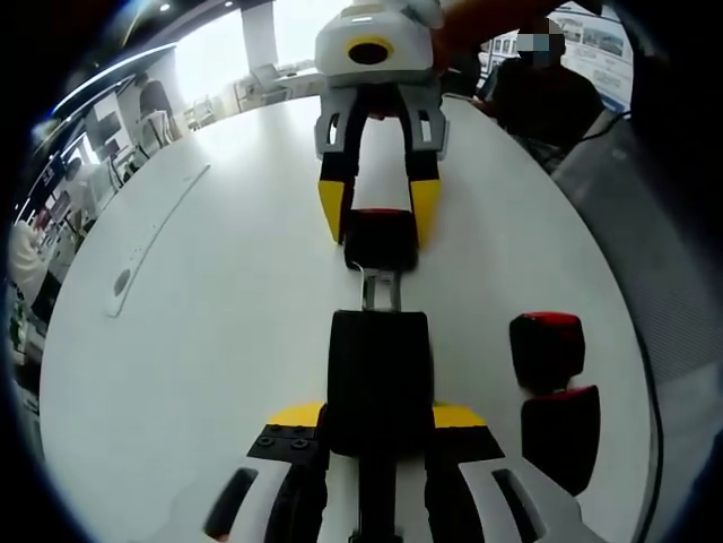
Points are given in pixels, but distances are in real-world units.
The segment joining the spot at (310, 465) and the spot at (506, 221) has a length of 24.6cm.
The photo places the spot at (202, 293) at a depth of 16.8cm.
Given the spot at (372, 123) and the spot at (273, 345), the farther one from the lens is the spot at (372, 123).
